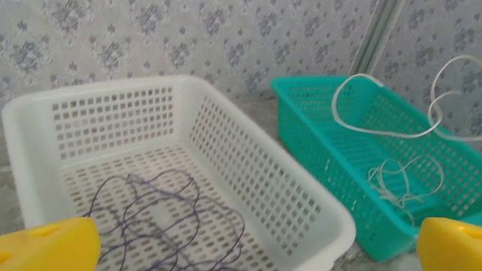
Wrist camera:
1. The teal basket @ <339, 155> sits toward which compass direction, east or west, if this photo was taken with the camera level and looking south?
West.
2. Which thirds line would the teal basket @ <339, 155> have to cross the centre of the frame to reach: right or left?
Left.
